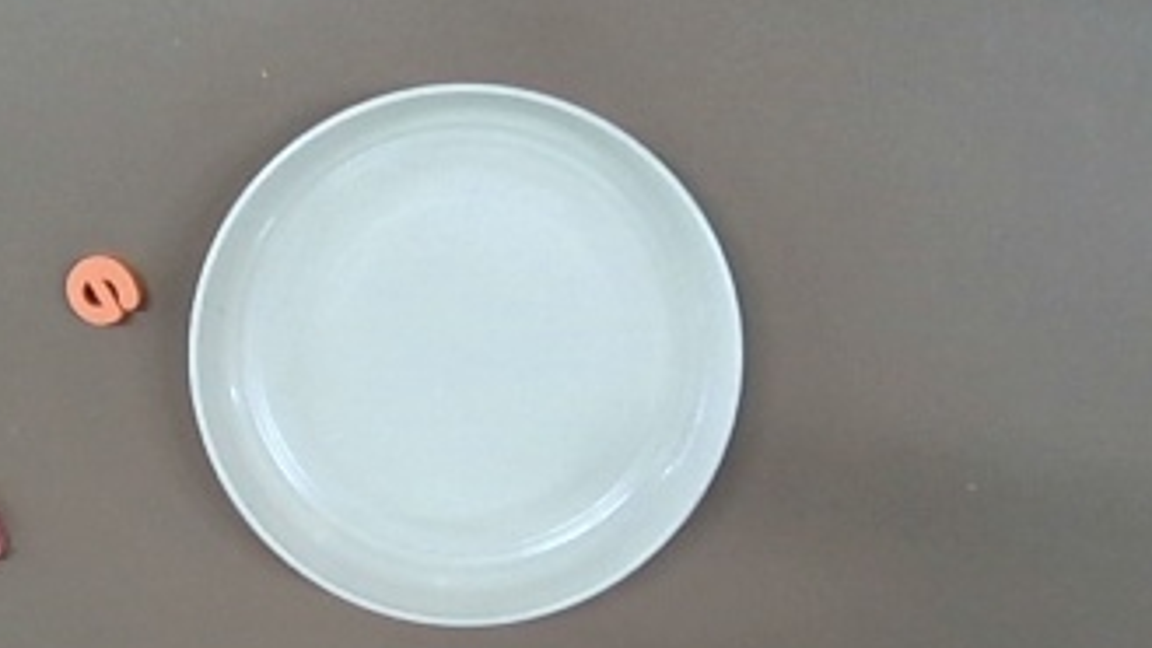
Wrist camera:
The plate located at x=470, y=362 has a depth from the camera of 50.8 cm.
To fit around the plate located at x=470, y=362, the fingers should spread 19.9 cm.
